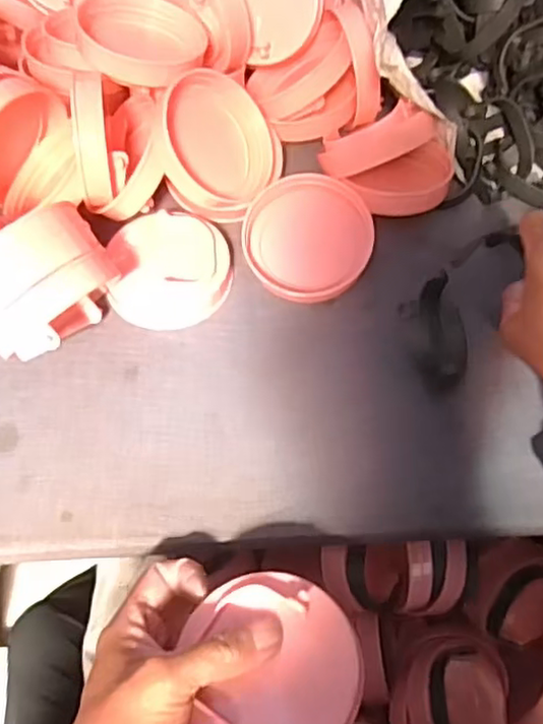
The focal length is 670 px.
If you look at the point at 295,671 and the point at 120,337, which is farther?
the point at 120,337

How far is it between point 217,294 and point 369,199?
0.138 m

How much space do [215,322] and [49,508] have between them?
0.574 feet

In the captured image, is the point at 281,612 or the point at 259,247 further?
the point at 259,247

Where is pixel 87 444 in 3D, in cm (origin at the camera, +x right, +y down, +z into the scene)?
(-12.4, 5.6, 45.7)

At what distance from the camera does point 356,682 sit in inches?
12.86

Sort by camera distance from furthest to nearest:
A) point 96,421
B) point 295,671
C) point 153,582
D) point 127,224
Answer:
1. point 127,224
2. point 96,421
3. point 153,582
4. point 295,671

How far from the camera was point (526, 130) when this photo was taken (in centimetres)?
56.8

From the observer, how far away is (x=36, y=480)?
443mm

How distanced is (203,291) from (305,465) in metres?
0.150

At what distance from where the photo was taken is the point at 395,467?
0.454 meters

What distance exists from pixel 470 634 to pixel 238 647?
0.344 m

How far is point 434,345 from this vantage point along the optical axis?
485 millimetres

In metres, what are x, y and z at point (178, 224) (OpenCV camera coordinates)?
(-0.071, -0.105, 0.519)

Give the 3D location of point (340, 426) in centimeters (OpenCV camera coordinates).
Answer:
(4.8, 4.6, 46.6)

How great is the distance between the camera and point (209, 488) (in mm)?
439

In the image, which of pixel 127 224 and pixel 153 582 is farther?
pixel 127 224

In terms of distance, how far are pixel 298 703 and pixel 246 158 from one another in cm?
39.4

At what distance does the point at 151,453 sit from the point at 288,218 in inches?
8.27

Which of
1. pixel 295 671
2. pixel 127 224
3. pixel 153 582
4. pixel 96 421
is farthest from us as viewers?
pixel 127 224

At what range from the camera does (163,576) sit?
1.250 ft

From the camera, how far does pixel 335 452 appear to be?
1.496 feet

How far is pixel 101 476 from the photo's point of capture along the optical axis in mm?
444
